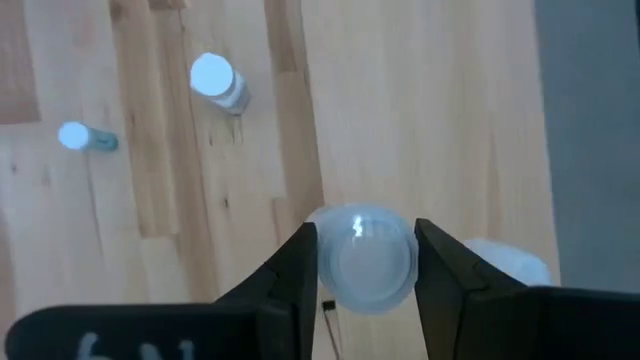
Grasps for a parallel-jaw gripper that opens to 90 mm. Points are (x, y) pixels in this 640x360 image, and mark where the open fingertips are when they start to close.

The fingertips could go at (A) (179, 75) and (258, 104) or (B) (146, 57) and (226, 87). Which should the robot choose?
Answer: A

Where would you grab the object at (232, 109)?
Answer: [[194, 103], [248, 69]]

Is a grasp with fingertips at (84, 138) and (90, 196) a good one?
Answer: No

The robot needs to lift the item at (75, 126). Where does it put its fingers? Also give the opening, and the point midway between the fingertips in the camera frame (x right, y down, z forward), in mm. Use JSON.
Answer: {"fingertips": [[88, 161], [97, 117]], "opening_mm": 47, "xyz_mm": [-243, -45, 338]}

